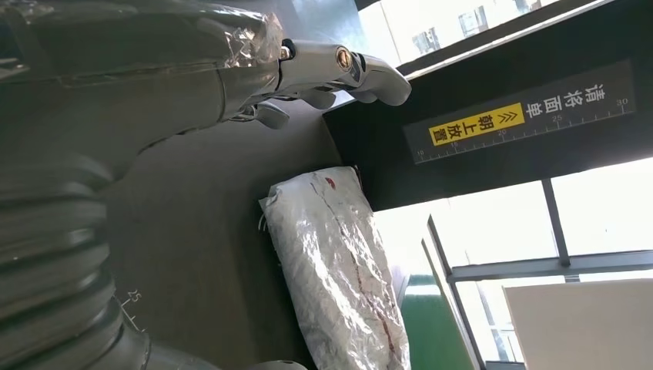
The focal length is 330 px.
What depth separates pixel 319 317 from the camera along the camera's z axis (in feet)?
0.878

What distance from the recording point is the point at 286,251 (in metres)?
0.272

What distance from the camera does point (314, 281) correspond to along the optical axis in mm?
270
